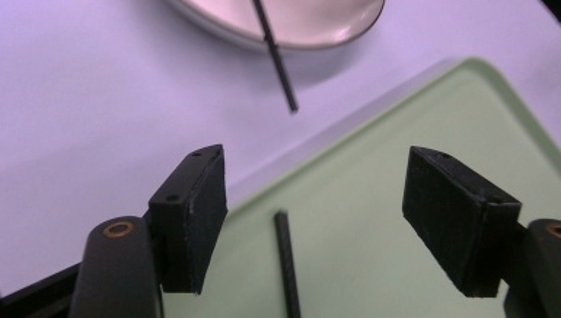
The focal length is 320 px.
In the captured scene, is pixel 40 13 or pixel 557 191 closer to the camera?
pixel 40 13

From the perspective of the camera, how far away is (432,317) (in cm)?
18.1

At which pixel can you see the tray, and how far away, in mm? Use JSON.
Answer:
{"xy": [411, 134], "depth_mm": 226}

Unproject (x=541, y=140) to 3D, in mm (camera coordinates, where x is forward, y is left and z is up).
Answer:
(272, -228, 16)

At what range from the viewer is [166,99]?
0.572 feet

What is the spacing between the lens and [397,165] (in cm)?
21.1

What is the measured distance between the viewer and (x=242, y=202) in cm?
15.4

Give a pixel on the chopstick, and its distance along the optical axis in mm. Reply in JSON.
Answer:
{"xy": [289, 279], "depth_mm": 157}

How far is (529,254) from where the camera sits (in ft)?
0.20

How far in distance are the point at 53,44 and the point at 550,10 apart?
1.729ft

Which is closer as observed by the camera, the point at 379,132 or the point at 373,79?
the point at 379,132

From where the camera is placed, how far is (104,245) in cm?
6.2

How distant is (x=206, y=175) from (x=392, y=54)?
223mm

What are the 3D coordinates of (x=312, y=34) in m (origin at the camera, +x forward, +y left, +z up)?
(0.215, -0.022, 0.084)

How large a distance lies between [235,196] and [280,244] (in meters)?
0.04

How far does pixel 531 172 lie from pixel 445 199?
0.25 meters

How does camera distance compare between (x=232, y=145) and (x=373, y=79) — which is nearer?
(x=232, y=145)

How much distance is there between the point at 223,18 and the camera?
0.640ft

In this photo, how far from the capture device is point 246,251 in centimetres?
15.5
